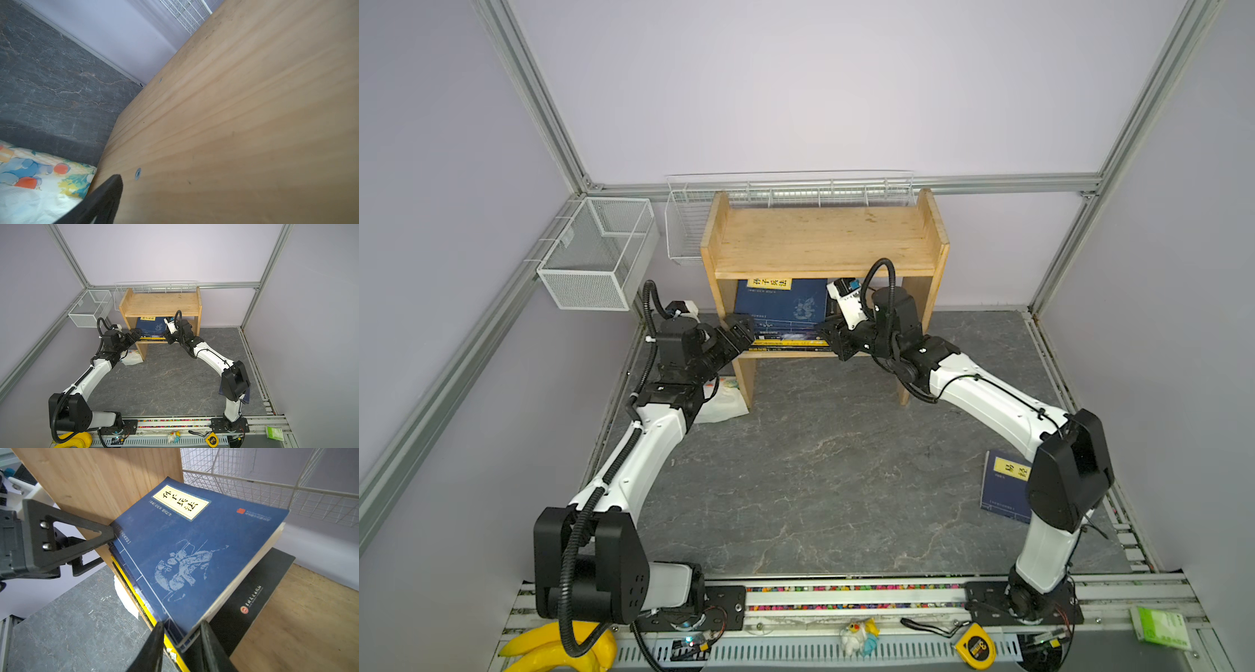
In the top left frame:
Q1. I'd like to know how much farther the surface at (99, 112) is than the surface at (295, 28) from where the camera is. (Unit: cm) Number only.
A1. 24.7

Q2. Taking 10 cm as the threshold, is the surface at (45, 90) beyond it from the camera? True or false?
A2. True.

Q3. Please report the distance between the lens and the surface at (178, 31). (Unit: cm) Number only.
A3. 34.1

Q4. Pick the farther one: the surface at (51, 195) or the surface at (88, 40).
A4. surface at (88, 40)

Q5. Find the depth of the surface at (273, 17). (Unit: cm) Number only.
A5. 8.1

Q6. Compute the norm of the vector from the surface at (273, 17) to the surface at (45, 90). (Unit: cm) Number only.
A6. 38.4

